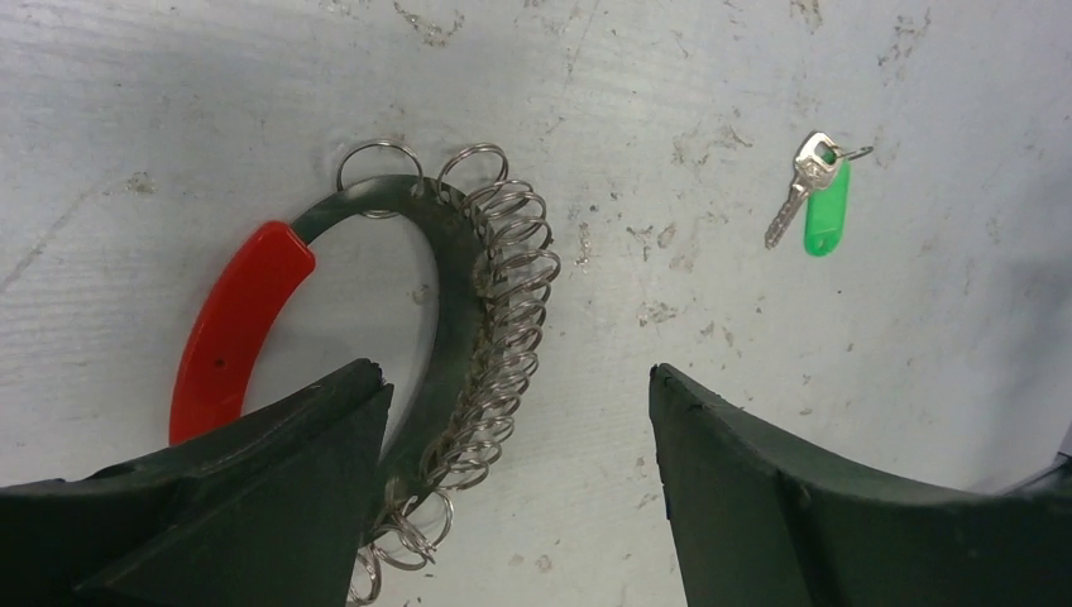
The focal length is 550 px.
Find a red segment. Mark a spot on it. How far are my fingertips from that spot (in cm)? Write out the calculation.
Where the fingertips would meet: pixel (514, 372), depth ≈ 14.9 cm
Red segment: pixel (273, 262), depth ≈ 14.5 cm
Forward = object depth - fingertip depth = 14.5 - 14.9 = -0.4 cm
Right of the fingertips ≈ -6.4 cm
Down from the fingertips ≈ -3.0 cm
Straight-line distance = √(forward² + right² + down²) = √((-0.4)² + (-6.4)² + (-3.0)²) = 7.1 cm
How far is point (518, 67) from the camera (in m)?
0.164
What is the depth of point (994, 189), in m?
0.333
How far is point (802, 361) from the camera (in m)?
0.292
